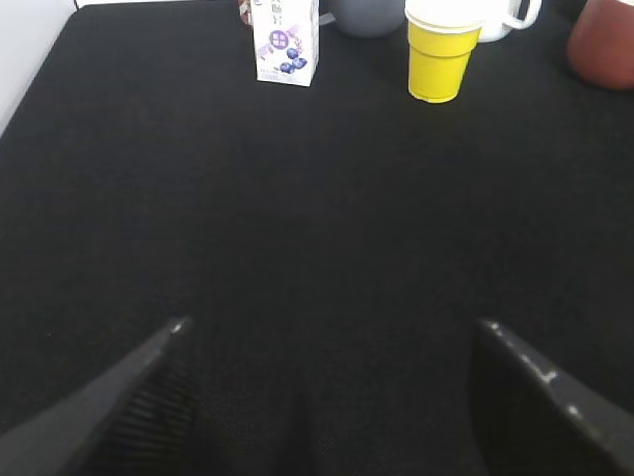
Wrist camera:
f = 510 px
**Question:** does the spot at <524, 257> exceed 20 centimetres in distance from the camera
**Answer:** yep

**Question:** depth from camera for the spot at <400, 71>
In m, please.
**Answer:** 0.497 metres

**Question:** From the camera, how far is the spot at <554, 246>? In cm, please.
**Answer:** 35.3 centimetres

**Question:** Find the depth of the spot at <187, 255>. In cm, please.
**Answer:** 35.2 centimetres

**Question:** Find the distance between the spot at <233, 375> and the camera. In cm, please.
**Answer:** 29.5 centimetres

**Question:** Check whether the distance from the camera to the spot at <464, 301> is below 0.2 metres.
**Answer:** nope

